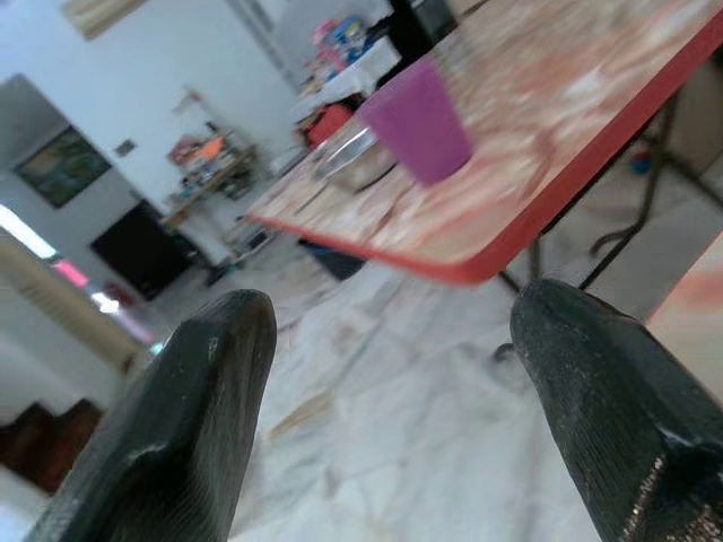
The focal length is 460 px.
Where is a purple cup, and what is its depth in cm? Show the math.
Pixel: (427, 120)
Endpoints: (393, 151), (452, 101)
Apparent size = sqrt((452 - 393)**2 + (151 - 101)**2) = 77 px
True size ~ 6.2 cm
Depth = focal length * true size / apparent size = 460 * 6.2 / 77 = 37.0 cm
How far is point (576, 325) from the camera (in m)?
0.075
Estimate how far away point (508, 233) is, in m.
0.255
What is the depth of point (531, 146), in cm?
31.6
